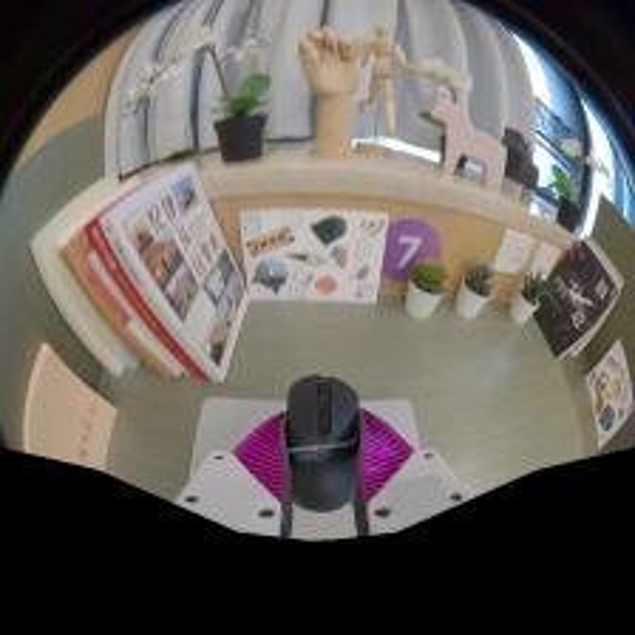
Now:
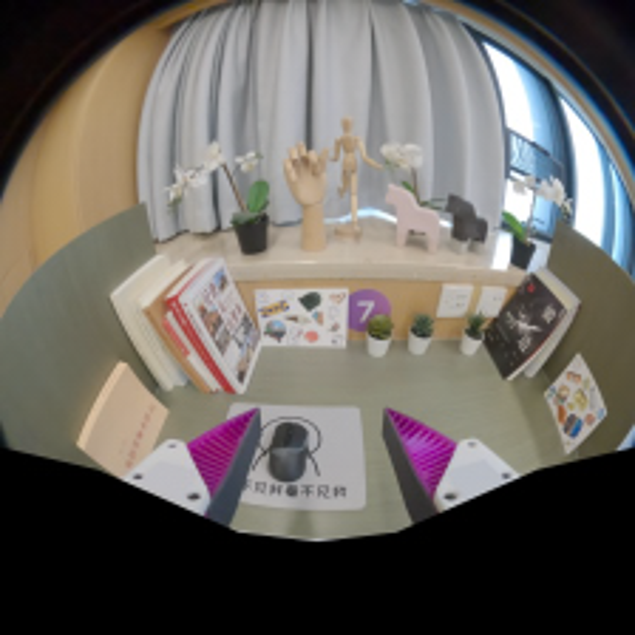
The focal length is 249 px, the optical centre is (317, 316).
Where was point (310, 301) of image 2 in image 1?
[328, 231]
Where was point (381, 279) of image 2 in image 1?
[436, 206]
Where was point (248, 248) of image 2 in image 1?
[233, 153]
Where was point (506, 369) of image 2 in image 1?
[558, 346]
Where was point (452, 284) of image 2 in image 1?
[514, 231]
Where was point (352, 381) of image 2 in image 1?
[392, 356]
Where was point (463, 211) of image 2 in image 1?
[520, 147]
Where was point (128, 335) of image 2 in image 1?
[55, 299]
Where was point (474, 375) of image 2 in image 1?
[530, 350]
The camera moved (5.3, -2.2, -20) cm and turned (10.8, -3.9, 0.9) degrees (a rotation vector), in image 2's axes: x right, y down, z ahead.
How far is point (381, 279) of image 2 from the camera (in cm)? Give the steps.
Match in image 1: (436, 206)
Lens distortion: too large to triangulate
Depth ≈ 51.1 cm
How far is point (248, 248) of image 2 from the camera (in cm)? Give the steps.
Match in image 1: (233, 153)
Lens distortion: too large to triangulate
Depth ≈ 53.7 cm
